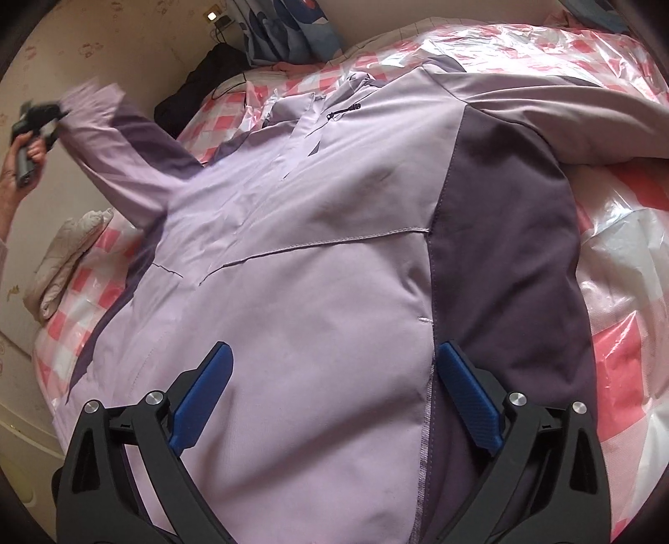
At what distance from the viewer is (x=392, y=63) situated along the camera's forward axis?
39.9 cm

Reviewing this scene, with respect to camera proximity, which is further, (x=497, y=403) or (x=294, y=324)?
(x=294, y=324)

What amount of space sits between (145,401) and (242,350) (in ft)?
0.251

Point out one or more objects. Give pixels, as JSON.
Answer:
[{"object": "pink-and-white checked cover", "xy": [618, 368]}, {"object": "blue patterned pillow", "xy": [289, 33]}, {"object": "large lilac jacket", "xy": [317, 260]}]

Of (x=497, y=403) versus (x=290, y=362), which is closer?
(x=497, y=403)

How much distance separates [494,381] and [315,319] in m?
0.089

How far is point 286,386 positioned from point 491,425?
91 millimetres

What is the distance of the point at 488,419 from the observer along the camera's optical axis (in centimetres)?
6.1

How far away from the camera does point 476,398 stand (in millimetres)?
72

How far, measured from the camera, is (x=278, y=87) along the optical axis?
0.598m

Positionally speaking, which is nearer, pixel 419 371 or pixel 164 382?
pixel 419 371

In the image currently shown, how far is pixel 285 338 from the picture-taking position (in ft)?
0.429

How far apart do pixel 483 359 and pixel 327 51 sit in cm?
97.1

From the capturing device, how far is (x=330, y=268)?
5.59 inches

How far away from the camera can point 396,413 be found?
93 mm

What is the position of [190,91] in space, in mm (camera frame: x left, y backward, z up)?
(497, -621, 622)

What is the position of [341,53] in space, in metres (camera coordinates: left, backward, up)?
(-0.026, -0.650, 0.754)

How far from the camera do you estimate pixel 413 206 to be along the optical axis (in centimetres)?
14.2
